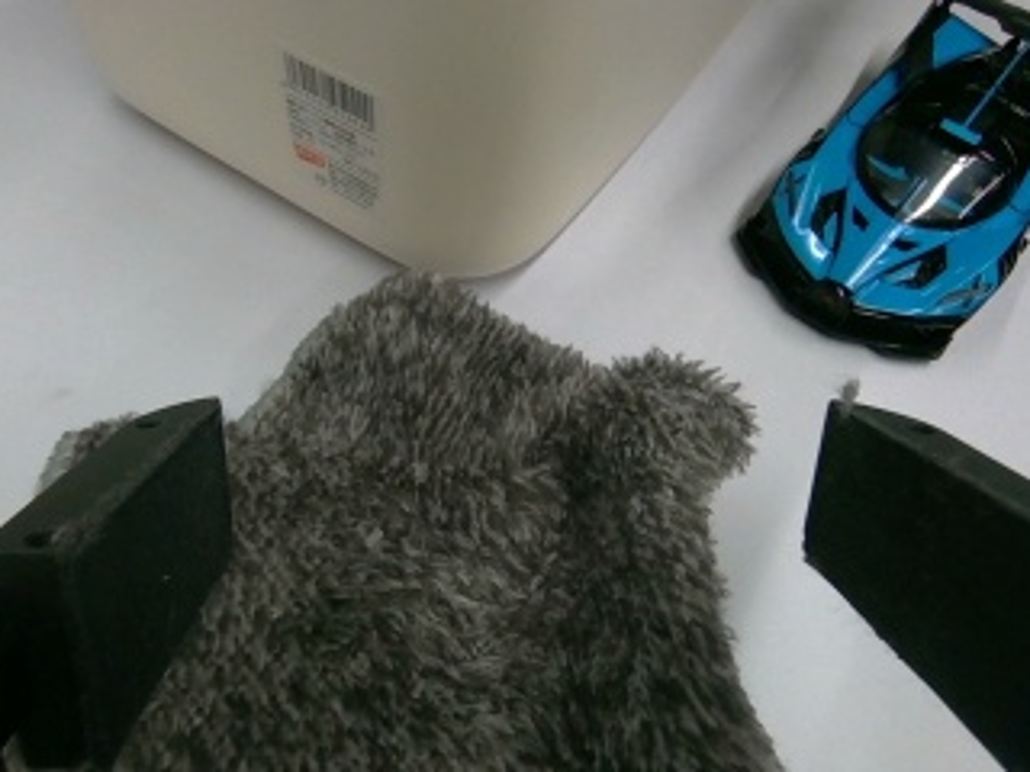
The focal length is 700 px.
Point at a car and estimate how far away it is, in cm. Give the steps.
Position in the image: (880, 239)
Edge pixels: (852, 99), (1024, 234)
Size in pixels = √((1024 − 852)² + (234 − 99)²) = 219 px
Actual size ≈ 6.5 cm
Distance from the camera = focal length × actual size ÷ size in pixels = 700 × 6.5 ÷ 219 = 20.8 cm
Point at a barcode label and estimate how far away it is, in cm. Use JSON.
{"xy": [346, 98], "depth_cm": 15.4}
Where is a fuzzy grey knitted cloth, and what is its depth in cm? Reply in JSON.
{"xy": [465, 619], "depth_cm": 12.7}
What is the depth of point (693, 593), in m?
0.11
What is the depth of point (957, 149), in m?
0.21
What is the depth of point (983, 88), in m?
0.22
